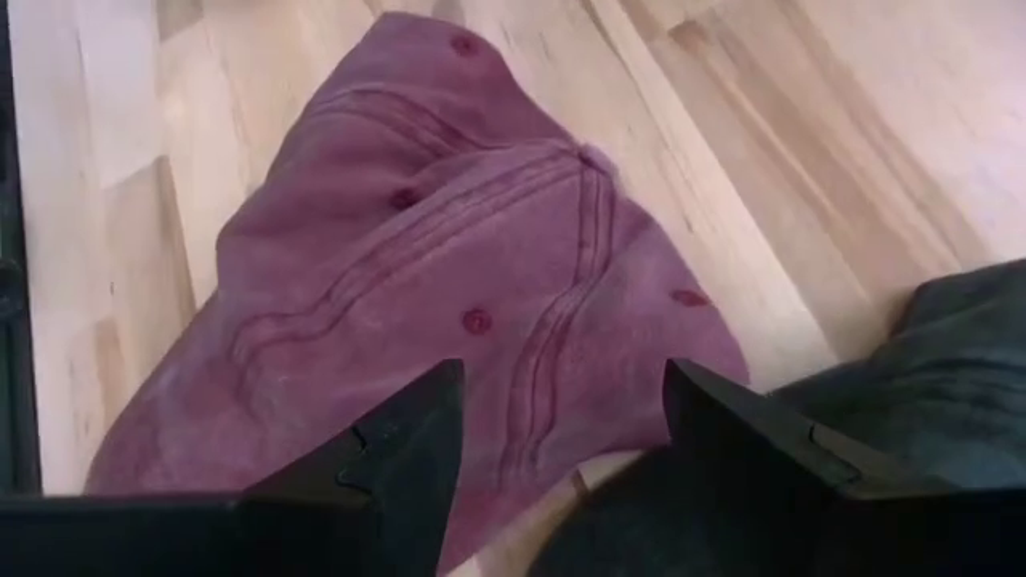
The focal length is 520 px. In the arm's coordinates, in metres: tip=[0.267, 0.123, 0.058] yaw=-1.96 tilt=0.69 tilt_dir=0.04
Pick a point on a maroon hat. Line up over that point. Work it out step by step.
Maroon hat: at (465, 305)
Spot straight below the gripper: (583, 381)
Error right in the image ≈ -0.041 m
Error up in the image ≈ 0.026 m
Image right, in the arm's axes = (cos(yaw), sin(yaw)) = (cos(-1.96), sin(-1.96)) = (-0.379, -0.925)
Image up, in the arm's axes = (-sin(yaw), cos(yaw)) = (0.925, -0.379)
Move = error right * image right + error up * image up = -0.041 * (-0.379, -0.925) + 0.026 * (0.925, -0.379) = (0.040, 0.028) m
Goal = tip + move = (0.267, 0.123) + (0.040, 0.028) = (0.307, 0.151) m
Distance to move = sqrt(0.040^2 + 0.028^2) = 0.049 m
Lined up already (within 0.02 m)? 0.049 >= 0.02, so no
